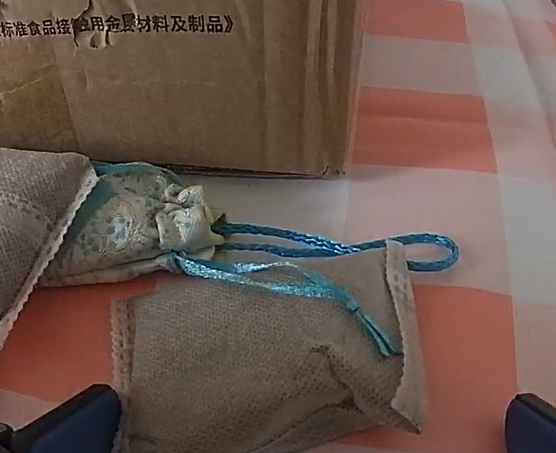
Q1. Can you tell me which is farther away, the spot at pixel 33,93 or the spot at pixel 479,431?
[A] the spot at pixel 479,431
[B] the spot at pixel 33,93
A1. B

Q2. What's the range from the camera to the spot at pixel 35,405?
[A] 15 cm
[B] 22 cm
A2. A

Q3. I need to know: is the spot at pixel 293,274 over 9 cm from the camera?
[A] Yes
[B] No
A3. A

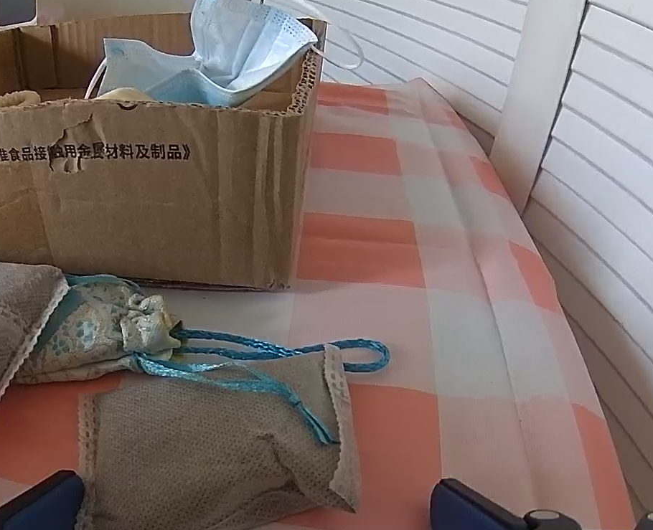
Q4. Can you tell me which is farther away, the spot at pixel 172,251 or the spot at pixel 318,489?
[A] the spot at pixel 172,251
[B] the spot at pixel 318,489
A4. A

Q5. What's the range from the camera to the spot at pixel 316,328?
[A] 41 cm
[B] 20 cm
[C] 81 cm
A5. B

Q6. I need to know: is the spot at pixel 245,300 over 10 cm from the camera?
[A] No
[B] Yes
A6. B

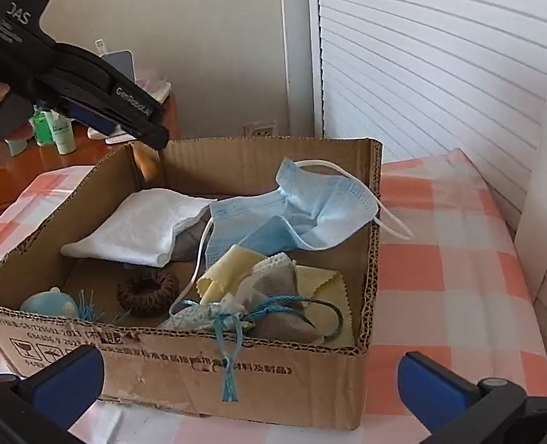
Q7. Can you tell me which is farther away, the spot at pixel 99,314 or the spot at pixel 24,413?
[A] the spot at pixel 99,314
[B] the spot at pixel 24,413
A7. A

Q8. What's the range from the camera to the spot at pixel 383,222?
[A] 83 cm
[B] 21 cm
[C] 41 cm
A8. C

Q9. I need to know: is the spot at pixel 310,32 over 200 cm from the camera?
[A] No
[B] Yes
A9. A

